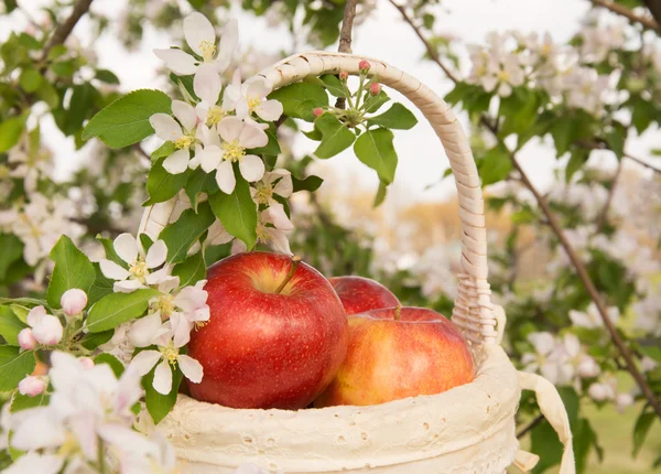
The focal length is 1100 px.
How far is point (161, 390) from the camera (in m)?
0.50
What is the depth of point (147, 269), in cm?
50.8
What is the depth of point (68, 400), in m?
0.38
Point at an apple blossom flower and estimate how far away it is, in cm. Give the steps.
Location: (202, 46)
Endpoints: (165, 62), (238, 31)
Size in pixels = sqrt((238 - 165)^2 + (62 - 31)^2) = 79 px
True size ≈ 3.8 cm
Distance = focal length * true size / size in pixels = 1100 * 3.8 / 79 = 52.9 cm
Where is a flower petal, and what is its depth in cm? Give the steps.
Location: (198, 31)
Endpoints: (194, 12), (202, 54)
Size in pixels = sqrt((202 - 194)^2 + (54 - 12)^2) = 43 px
True size ≈ 2.1 cm
Distance = focal length * true size / size in pixels = 1100 * 2.1 / 43 = 53.7 cm
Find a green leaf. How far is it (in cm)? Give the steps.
Location: (128, 118)
Endpoints: (84, 139), (169, 97)
Size in pixels = sqrt((169 - 84)^2 + (139 - 97)^2) = 95 px
True size ≈ 4.5 cm
Distance = focal length * true size / size in pixels = 1100 * 4.5 / 95 = 52.1 cm
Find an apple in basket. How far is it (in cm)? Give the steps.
Location: (268, 333)
Endpoints: (237, 407), (299, 259)
Size in pixels = sqrt((299 - 237)^2 + (407 - 259)^2) = 160 px
True size ≈ 7.8 cm
Distance = focal length * true size / size in pixels = 1100 * 7.8 / 160 = 53.6 cm
